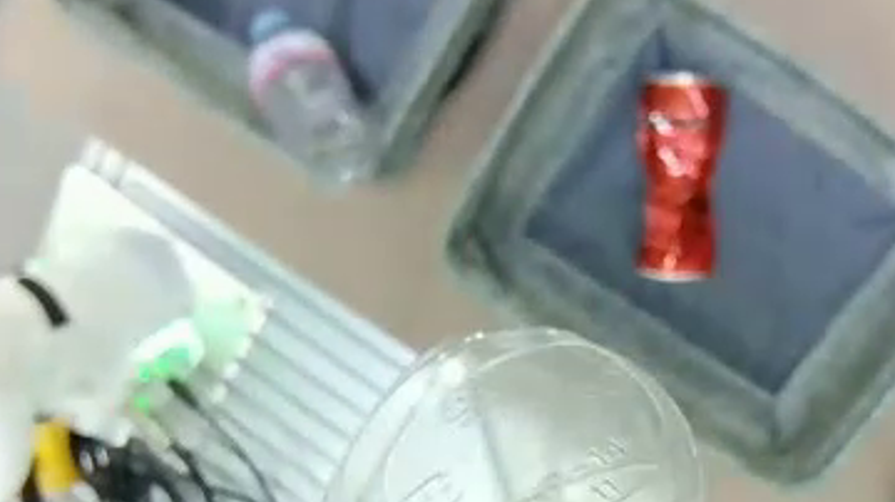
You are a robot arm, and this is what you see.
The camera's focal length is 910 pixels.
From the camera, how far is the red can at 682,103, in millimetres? 515
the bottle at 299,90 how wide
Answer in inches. 2.2
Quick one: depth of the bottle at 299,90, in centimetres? 51.0
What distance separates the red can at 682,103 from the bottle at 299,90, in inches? 8.9
